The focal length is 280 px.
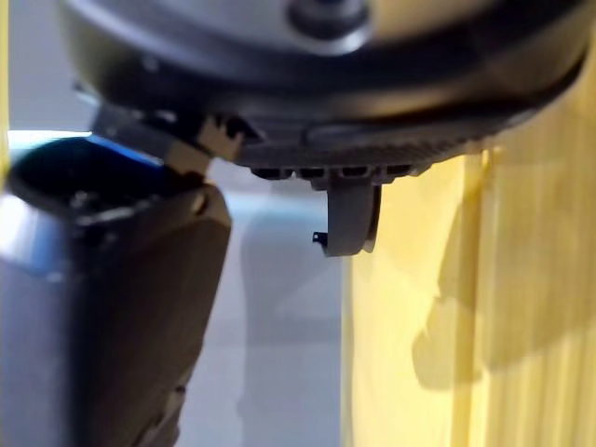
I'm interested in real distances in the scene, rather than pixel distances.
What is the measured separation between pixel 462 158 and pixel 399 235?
8.4 centimetres

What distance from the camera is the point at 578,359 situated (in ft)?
0.258

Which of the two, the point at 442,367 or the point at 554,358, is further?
the point at 442,367

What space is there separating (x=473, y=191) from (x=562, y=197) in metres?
0.025

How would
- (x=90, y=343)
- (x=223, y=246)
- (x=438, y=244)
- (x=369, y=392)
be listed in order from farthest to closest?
(x=369, y=392) → (x=438, y=244) → (x=223, y=246) → (x=90, y=343)

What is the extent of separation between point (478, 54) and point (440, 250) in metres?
0.095

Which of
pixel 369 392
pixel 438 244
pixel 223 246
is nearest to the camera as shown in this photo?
pixel 223 246

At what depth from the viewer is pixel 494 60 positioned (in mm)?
45

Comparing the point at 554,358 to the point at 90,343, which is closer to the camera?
the point at 90,343

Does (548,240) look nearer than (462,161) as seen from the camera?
Yes

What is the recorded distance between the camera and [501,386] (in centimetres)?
9.1

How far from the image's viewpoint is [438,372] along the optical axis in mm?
125

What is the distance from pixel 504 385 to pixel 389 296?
0.111 meters

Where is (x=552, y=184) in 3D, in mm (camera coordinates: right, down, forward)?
(71, -13, 81)

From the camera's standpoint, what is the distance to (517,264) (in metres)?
0.085

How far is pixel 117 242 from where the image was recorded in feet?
0.135

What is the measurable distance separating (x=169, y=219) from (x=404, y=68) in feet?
0.152

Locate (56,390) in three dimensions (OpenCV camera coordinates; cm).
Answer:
(-3.6, 2.4, 4.1)

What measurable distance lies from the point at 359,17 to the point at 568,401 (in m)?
0.113

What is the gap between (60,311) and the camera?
3.9 cm

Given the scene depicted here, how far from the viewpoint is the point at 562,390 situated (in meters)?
0.081

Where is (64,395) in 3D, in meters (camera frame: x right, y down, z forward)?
(-0.036, 0.025, 0.042)

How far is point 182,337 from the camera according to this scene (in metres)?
0.064
